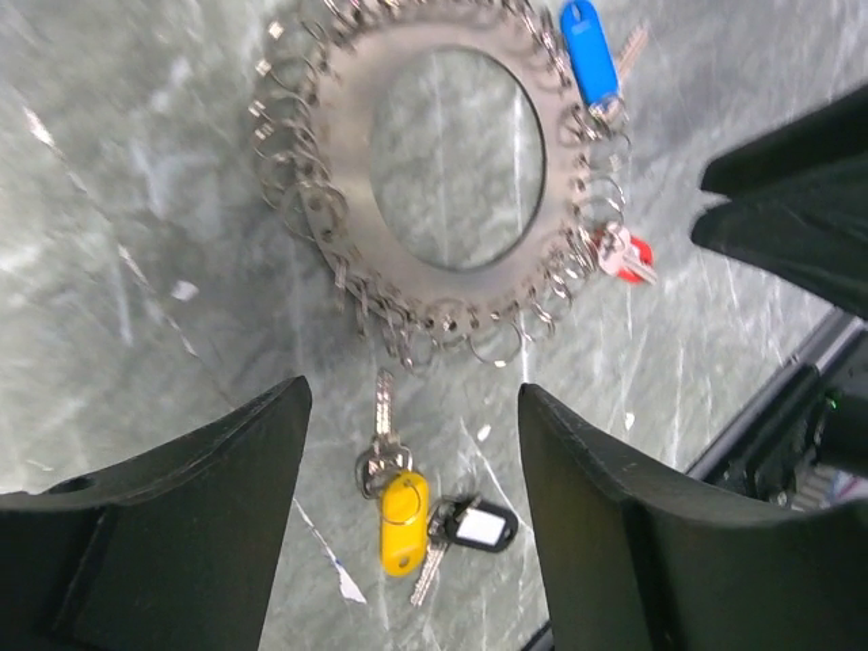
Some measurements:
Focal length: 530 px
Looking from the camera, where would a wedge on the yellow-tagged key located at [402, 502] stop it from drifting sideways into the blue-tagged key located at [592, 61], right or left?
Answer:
right
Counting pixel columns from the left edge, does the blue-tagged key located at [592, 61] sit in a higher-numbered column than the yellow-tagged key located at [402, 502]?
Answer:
yes
